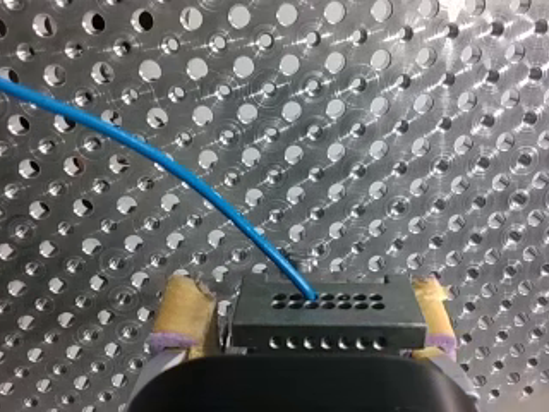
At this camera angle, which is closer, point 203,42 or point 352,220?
point 203,42

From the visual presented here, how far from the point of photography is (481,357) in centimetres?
28.3

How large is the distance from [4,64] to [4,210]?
0.066m

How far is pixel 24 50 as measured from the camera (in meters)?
0.222

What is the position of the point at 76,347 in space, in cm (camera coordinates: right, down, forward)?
(-10.3, 7.4, 27.4)

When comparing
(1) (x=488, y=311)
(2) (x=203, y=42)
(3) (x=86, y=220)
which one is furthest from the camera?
(1) (x=488, y=311)

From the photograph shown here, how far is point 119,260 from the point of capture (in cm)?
25.7

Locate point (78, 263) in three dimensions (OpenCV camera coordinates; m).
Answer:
(-0.096, 0.028, 0.257)

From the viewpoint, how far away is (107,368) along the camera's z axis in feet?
0.913

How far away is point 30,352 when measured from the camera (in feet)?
0.900

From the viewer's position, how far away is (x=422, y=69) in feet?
0.749

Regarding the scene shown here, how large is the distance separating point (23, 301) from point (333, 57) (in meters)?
0.192

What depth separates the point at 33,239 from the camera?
252mm

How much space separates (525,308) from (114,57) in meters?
0.240

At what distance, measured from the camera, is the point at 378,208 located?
0.250m

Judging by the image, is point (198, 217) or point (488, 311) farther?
point (488, 311)

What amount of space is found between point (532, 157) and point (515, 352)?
0.113 meters
